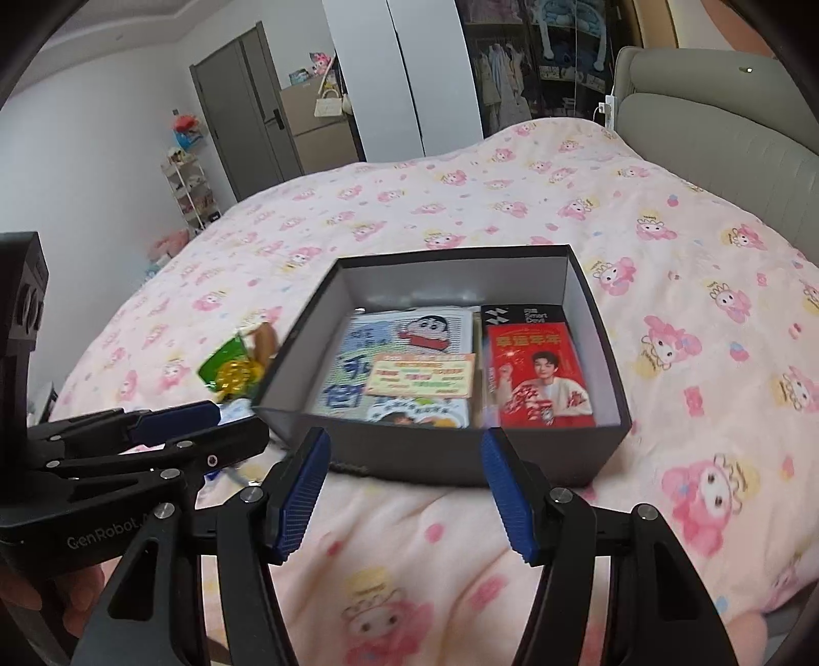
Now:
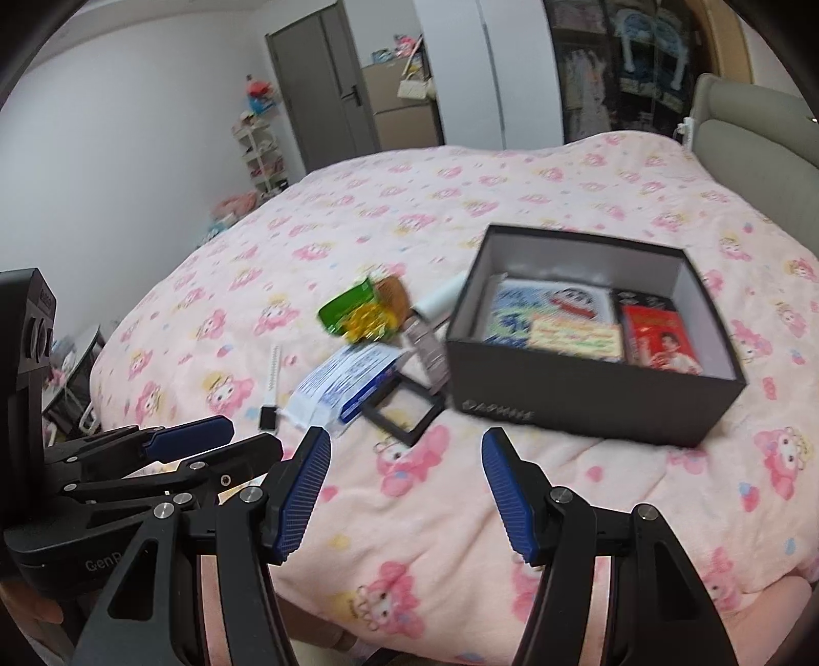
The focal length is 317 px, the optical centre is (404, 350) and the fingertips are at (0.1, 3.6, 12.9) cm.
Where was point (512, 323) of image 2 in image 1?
[354, 367]
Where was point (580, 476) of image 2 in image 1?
[419, 535]
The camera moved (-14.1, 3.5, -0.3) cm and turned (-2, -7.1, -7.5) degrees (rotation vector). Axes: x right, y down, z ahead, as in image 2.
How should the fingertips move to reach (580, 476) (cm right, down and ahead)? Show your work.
Match in image 1: (419, 535)
Lens distortion: too large to triangulate
Depth ≈ 24.2 cm
Right of the camera ≈ 16.2 cm
Down from the camera ≈ 11.5 cm
Offset = (right, down, depth) - fingertips = (16.2, 11.5, 24.2) - (0.1, 3.6, 12.9) = (16.1, 7.9, 11.3) cm
Between the fingers? no
